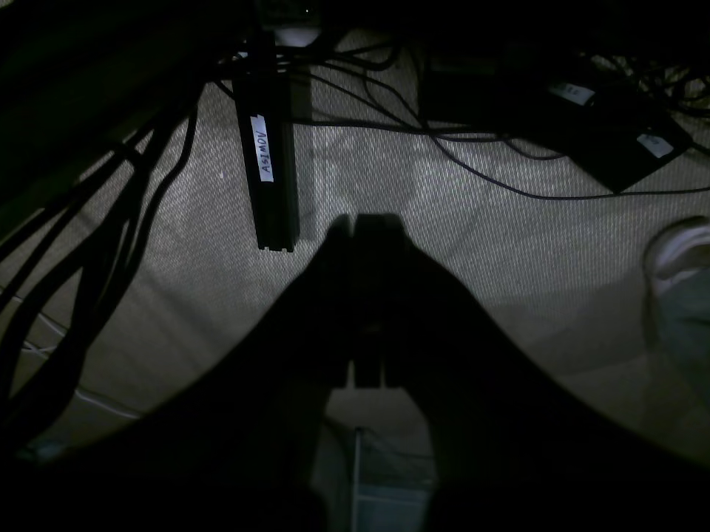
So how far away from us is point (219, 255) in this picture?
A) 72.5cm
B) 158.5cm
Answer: A
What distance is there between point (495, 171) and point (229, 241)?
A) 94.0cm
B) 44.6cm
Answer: B
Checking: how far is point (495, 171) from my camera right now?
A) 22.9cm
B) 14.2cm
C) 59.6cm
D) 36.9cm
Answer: C
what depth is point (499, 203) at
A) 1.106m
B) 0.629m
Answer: B
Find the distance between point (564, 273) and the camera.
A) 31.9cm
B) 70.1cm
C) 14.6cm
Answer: B
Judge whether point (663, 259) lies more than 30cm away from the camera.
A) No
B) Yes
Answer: B
